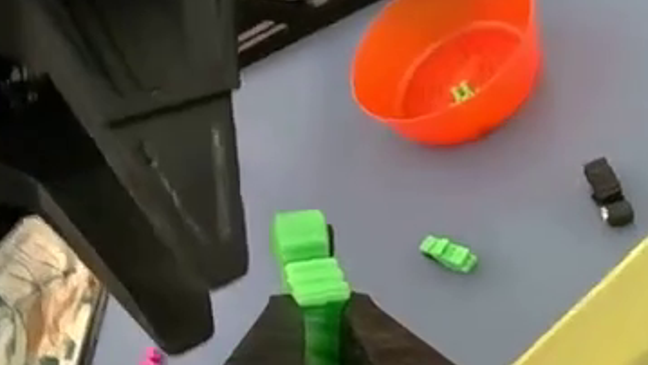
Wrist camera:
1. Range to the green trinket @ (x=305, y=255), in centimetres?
About 11.0 cm
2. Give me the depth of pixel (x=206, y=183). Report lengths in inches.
About 4.1 in
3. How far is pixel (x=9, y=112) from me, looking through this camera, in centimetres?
About 14.6 cm
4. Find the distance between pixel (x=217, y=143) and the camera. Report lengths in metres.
About 0.107 m
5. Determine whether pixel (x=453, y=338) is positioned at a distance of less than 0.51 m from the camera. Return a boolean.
True
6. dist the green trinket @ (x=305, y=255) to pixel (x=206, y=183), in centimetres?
About 2.3 cm
